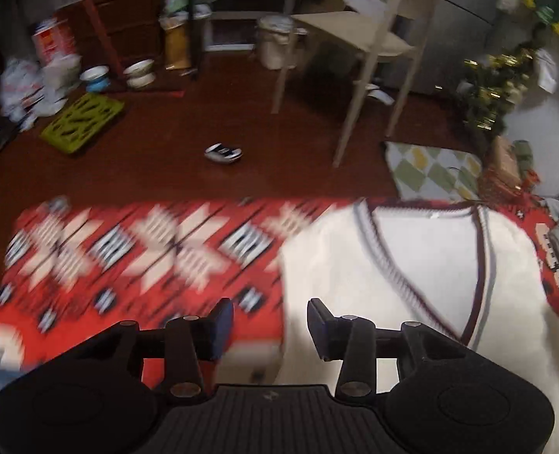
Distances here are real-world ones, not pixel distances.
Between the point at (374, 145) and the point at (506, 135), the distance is 83 centimeters.
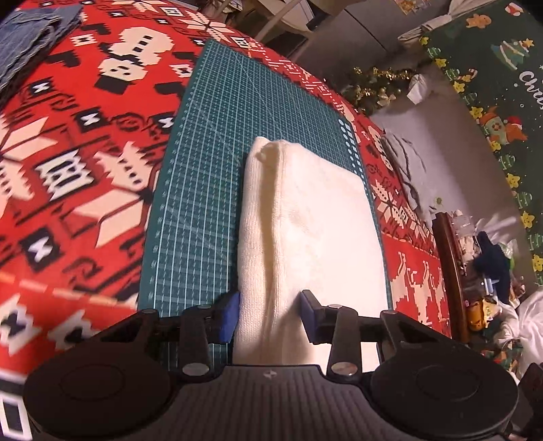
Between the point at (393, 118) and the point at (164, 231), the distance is 166 centimeters.
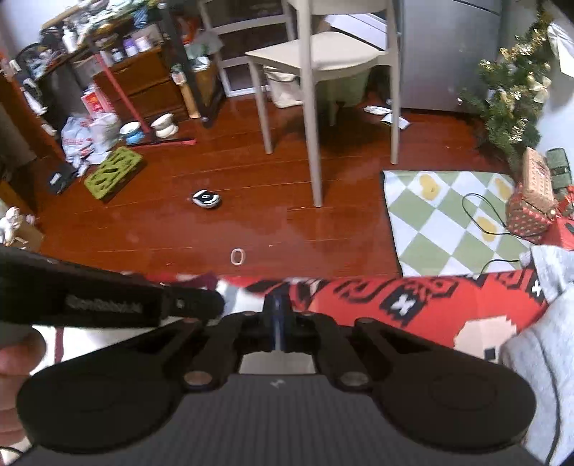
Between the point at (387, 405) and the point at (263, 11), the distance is 150 centimeters.
